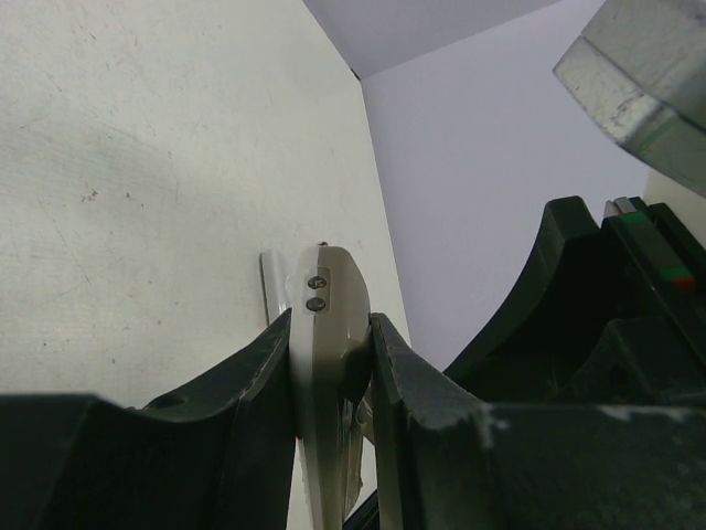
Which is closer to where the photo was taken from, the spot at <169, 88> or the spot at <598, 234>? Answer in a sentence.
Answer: The spot at <598, 234> sits closer.
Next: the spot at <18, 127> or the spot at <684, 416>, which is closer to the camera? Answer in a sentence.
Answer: Pretty sure it's the spot at <684, 416>.
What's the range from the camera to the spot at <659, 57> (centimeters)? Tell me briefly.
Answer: Looks like 7.3 cm.
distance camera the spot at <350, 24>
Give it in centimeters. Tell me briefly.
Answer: Close to 78.0 cm.
